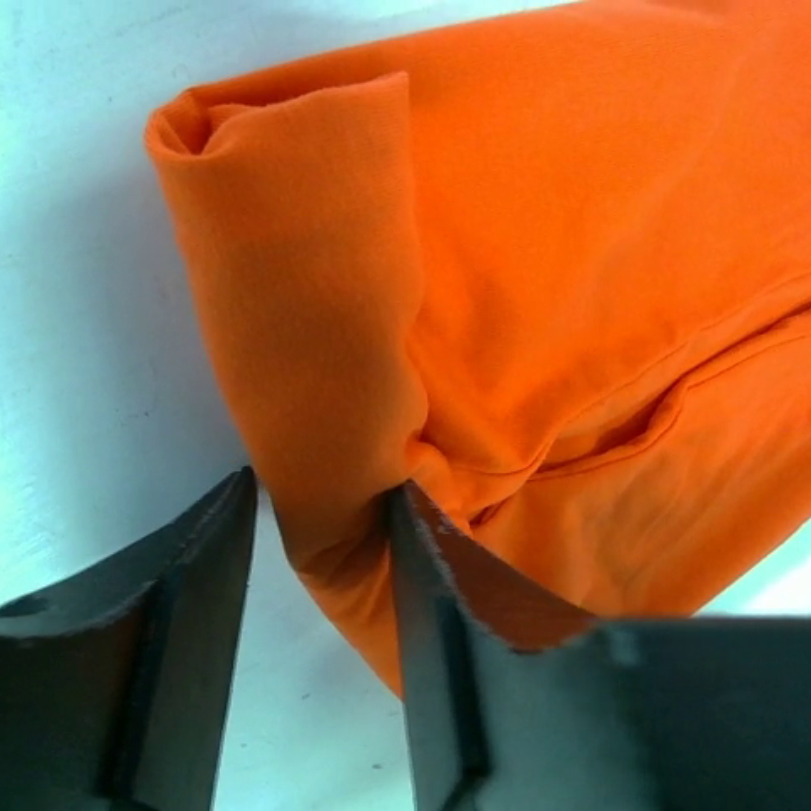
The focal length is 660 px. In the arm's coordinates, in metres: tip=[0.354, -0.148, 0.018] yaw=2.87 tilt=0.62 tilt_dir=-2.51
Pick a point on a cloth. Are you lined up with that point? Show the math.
Cloth: pixel (544, 266)
Going straight down, the gripper lands at: (319, 488)
Offset right in the image ≈ 0.060 m
Offset up in the image ≈ 0.045 m
Image right, in the arm's axes = (cos(yaw), sin(yaw)) = (cos(2.87), sin(2.87)) = (-0.963, 0.268)
Image up, in the arm's axes = (-sin(yaw), cos(yaw)) = (-0.268, -0.963)
Move = offset right × image right + offset up × image up = 0.060 × (-0.963, 0.268) + 0.045 × (-0.268, -0.963) = (-0.070, -0.027) m
New position = tip + move = (0.354, -0.148) + (-0.070, -0.027) = (0.284, -0.175) m
Distance to move = √((-0.070)² + (-0.027)²) = 0.075 m
Lined up (within 0.02 m)? 0.075 ≥ 0.02, so no
